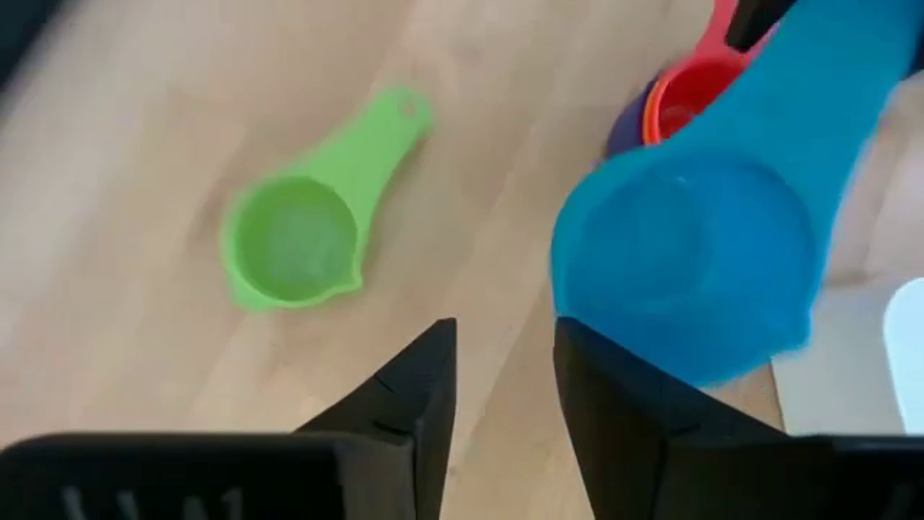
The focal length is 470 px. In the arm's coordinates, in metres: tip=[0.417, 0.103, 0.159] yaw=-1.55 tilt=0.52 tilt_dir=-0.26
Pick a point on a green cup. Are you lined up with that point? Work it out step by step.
Green cup: at (299, 221)
Going straight down, the gripper lands at: (444, 340)
Gap right in the picture ≈ -0.076 m
Gap up in the picture ≈ 0.061 m
Picture right, in the arm's axes = (cos(yaw), sin(yaw)) = (cos(-1.55), sin(-1.55)) = (0.021, -1.000)
Picture up, in the arm's axes = (-sin(yaw), cos(yaw)) = (1.000, 0.021)
Move = gap right × picture right + gap up × picture up = -0.076 × (0.021, -1.000) + 0.061 × (1.000, 0.021) = (0.059, 0.077) m
Target = tip + move = (0.417, 0.103) + (0.059, 0.077) = (0.476, 0.180) m
Length of the move = √(0.059² + 0.077²) = 0.097 m
Lined up (within 0.02 m)? 0.097 ≥ 0.02, so no
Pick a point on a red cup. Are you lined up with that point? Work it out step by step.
Red cup: at (695, 81)
Going straight down, the gripper lands at: (444, 340)
Gap right in the picture ≈ 0.127 m
Gap up in the picture ≈ 0.132 m
Picture right, in the arm's axes = (cos(yaw), sin(yaw)) = (cos(-1.55), sin(-1.55)) = (0.021, -1.000)
Picture up, in the arm's axes = (-sin(yaw), cos(yaw)) = (1.000, 0.021)
Move = gap right × picture right + gap up × picture up = 0.127 × (0.021, -1.000) + 0.132 × (1.000, 0.021) = (0.135, -0.124) m
Target = tip + move = (0.417, 0.103) + (0.135, -0.124) = (0.552, -0.021) m
Length of the move = √(0.135² + (-0.124)²) = 0.183 m
Lined up (within 0.02 m)? 0.183 ≥ 0.02, so no
